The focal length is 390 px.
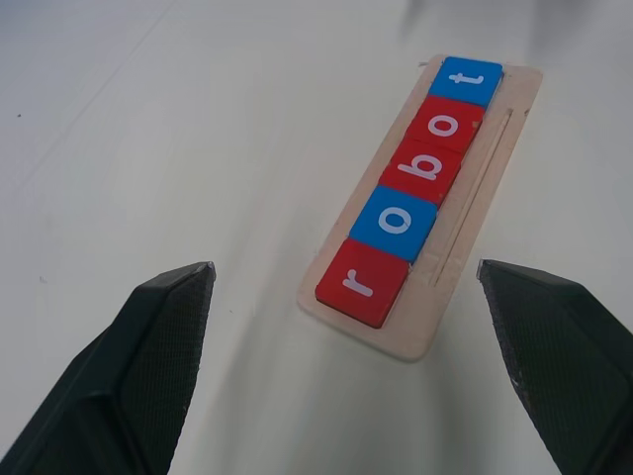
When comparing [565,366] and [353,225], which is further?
[353,225]

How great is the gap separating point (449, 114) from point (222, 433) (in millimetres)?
180

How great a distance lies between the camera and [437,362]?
155 mm

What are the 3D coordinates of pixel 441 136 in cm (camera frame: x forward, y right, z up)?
(18.8, 6.1, 5.0)

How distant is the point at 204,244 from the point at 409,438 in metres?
0.131

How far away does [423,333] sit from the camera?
159 millimetres

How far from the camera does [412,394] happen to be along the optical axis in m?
0.152

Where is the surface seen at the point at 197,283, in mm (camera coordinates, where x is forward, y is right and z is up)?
(91, -28, -10)

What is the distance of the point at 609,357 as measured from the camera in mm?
61

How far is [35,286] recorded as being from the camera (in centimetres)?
21.4

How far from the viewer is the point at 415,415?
0.148m

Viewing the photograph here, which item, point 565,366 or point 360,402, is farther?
point 360,402

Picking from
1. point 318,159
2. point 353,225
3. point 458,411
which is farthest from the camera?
point 318,159

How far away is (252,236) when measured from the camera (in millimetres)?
200

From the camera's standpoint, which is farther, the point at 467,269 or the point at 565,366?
the point at 467,269

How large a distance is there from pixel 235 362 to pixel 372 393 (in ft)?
0.196

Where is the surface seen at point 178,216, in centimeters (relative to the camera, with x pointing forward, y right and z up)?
(21.6, -7.6, 1.3)

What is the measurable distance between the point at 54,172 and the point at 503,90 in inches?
11.09

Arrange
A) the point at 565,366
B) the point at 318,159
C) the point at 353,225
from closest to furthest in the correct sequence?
the point at 565,366, the point at 353,225, the point at 318,159

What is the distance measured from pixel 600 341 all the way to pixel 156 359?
0.247 feet

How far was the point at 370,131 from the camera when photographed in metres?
0.216

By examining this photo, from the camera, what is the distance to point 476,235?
0.578 feet

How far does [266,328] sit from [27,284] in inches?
5.73
